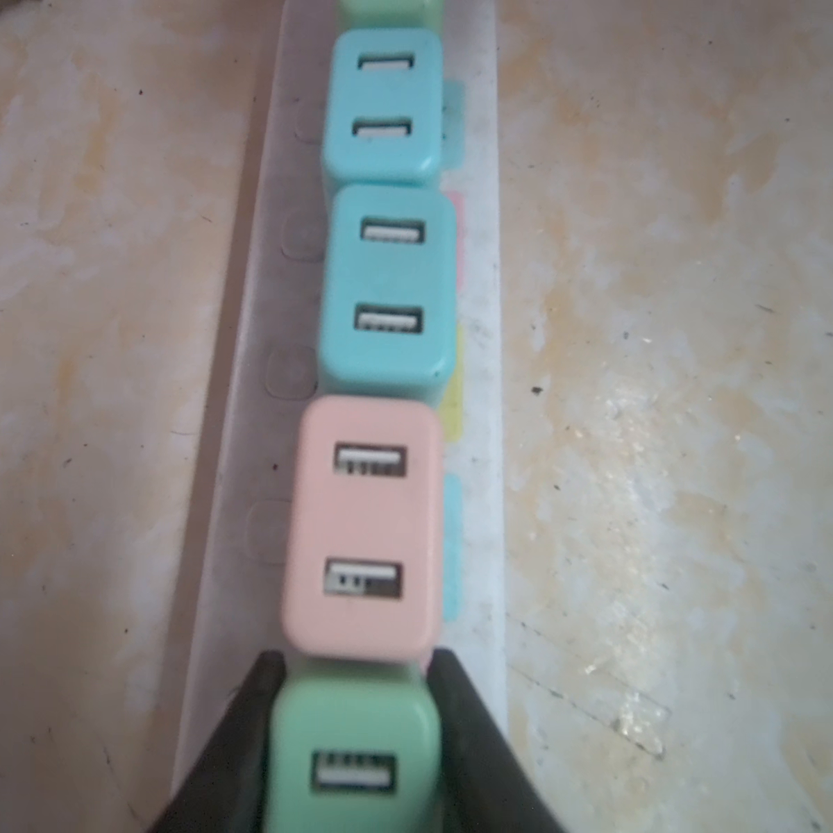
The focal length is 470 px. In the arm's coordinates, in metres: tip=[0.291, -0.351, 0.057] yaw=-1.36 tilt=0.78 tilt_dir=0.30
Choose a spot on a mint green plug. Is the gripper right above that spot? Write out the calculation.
Mint green plug: pixel (353, 757)
Going straight down, the gripper lands at: (353, 676)
Gap right in the picture ≈ 0.003 m
Gap up in the picture ≈ -0.006 m
Picture right, in the arm's axes = (cos(yaw), sin(yaw)) = (cos(-1.36), sin(-1.36)) = (0.209, -0.978)
Picture up, in the arm's axes = (-sin(yaw), cos(yaw)) = (0.978, 0.209)
Move = gap right · picture right + gap up · picture up = 0.003 · (0.209, -0.978) + (-0.006) · (0.978, 0.209) = (-0.005, -0.004) m
Goal = tip + move = (0.291, -0.351) + (-0.005, -0.004) = (0.286, -0.355) m
Length of the move = √((-0.005)² + (-0.004)²) = 0.006 m
Lined up (within 0.02 m)? 0.006 < 0.02, so yes
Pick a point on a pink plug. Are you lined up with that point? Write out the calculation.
Pink plug: pixel (365, 526)
Going straight down, the gripper lands at: (353, 676)
Gap right in the picture ≈ 0.005 m
Gap up in the picture ≈ 0.024 m
Picture right, in the arm's axes = (cos(yaw), sin(yaw)) = (cos(-1.36), sin(-1.36)) = (0.209, -0.978)
Picture up, in the arm's axes = (-sin(yaw), cos(yaw)) = (0.978, 0.209)
Move = gap right · picture right + gap up · picture up = 0.005 · (0.209, -0.978) + 0.024 · (0.978, 0.209) = (0.025, 0.000) m
Goal = tip + move = (0.291, -0.351) + (0.025, 0.000) = (0.316, -0.351) m
Length of the move = √(0.025² + 0.000²) = 0.025 m
Lined up (within 0.02 m)? 0.025 ≥ 0.02, so no
